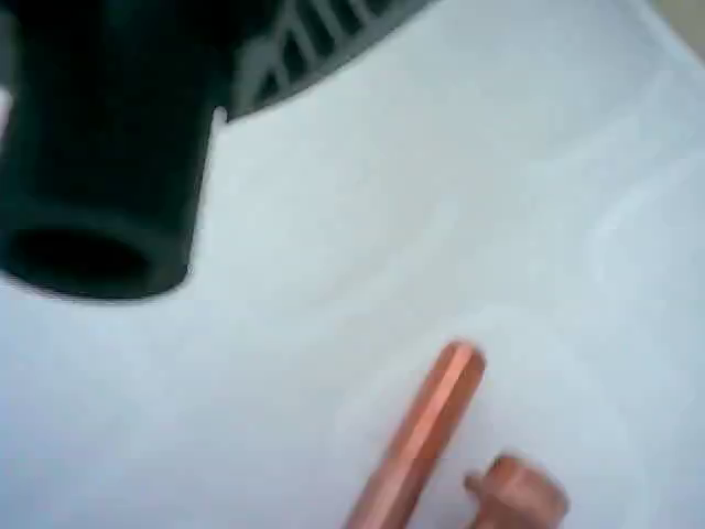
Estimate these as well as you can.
What is the distance between the spot at pixel 207,257 and the spot at pixel 533,451, measured point to point?
A. 84 millimetres B. 131 millimetres C. 204 millimetres
=> C
Please tell me the depth of the spot at pixel 445,344 as seen from the camera.
A. 435 millimetres B. 258 millimetres
=> B
How far from the camera would you say the spot at pixel 207,257 is?
A. 379 millimetres B. 967 millimetres C. 606 millimetres D. 238 millimetres
=> D
I need the actual distance from the spot at pixel 445,344 to the spot at pixel 424,368, not the on-screen one.
A. 17 millimetres B. 31 millimetres
=> A
Work out how far the spot at pixel 533,451 is from the camera's viewpoint.
A. 843 millimetres B. 402 millimetres C. 582 millimetres D. 278 millimetres
=> D
What's the range from the camera to the spot at pixel 424,368?
A. 261 millimetres B. 58 millimetres C. 28 millimetres D. 123 millimetres
=> A
